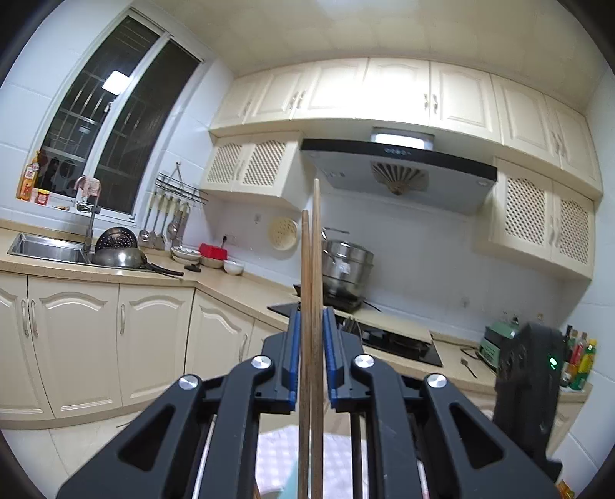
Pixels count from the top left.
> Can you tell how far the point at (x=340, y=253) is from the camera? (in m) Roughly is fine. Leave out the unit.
1.05
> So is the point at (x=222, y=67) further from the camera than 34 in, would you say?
Yes
